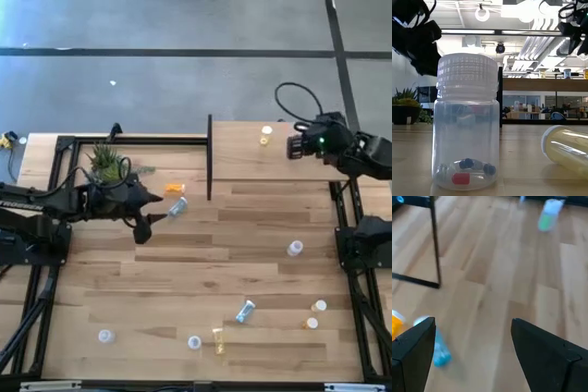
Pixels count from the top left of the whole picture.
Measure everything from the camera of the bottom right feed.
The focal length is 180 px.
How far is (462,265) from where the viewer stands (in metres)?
0.322

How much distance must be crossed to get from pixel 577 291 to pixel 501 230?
20.6 centimetres

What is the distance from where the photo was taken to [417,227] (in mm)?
379

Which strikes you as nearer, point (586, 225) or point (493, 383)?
point (493, 383)

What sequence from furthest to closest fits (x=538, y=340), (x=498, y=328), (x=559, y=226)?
1. (x=559, y=226)
2. (x=498, y=328)
3. (x=538, y=340)

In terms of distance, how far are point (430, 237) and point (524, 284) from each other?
218 mm

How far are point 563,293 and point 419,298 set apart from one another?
235 millimetres

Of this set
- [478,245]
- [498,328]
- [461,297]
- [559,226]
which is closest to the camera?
[498,328]

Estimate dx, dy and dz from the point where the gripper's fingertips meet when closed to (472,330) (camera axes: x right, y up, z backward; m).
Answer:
(-0.017, -0.030, -0.134)

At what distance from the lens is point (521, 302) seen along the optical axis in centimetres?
28.7

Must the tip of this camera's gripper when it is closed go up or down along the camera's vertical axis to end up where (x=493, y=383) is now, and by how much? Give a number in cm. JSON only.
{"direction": "down", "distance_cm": 8.4}

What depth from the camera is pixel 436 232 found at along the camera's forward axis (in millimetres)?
203

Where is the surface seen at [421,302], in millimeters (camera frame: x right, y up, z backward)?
(-105, -13, -258)

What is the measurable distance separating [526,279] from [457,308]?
0.443 feet

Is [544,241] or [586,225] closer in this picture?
[544,241]

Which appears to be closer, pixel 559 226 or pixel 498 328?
pixel 498 328

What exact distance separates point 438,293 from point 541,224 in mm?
291

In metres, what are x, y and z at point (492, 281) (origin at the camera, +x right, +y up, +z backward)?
(0.003, 0.022, -0.308)

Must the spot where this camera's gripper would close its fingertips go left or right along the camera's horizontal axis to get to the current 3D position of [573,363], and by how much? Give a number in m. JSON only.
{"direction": "right", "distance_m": 0.035}

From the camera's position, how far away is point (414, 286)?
27.4cm

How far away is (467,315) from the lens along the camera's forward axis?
0.847 ft

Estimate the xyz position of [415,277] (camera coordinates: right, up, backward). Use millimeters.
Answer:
(-128, 29, -287)

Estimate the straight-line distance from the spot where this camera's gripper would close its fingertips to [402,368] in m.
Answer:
0.060

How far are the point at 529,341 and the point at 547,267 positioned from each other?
284 millimetres

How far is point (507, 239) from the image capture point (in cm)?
39.1

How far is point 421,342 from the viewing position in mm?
72

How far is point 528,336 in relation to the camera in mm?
90
